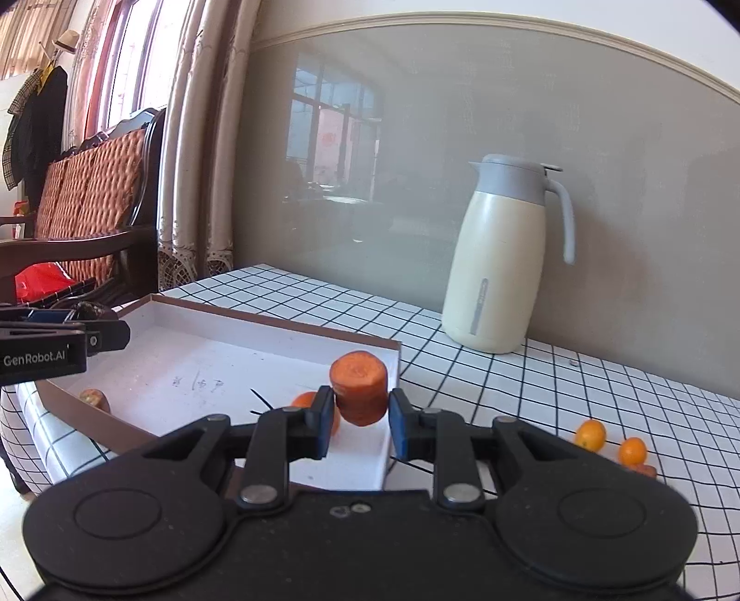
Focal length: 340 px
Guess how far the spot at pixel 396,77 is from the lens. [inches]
The camera is 20.8 inches from the spot at pixel 396,77.

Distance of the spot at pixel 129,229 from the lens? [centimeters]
Looks like 70.5 centimeters.

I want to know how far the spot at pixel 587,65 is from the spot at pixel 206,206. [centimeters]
Straight line: 81.5 centimeters.

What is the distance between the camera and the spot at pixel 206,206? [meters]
Its depth is about 0.695 meters.

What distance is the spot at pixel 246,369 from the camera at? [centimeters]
The spot at pixel 246,369 sits about 35.5 centimeters away.

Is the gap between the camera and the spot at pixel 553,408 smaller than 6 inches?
no

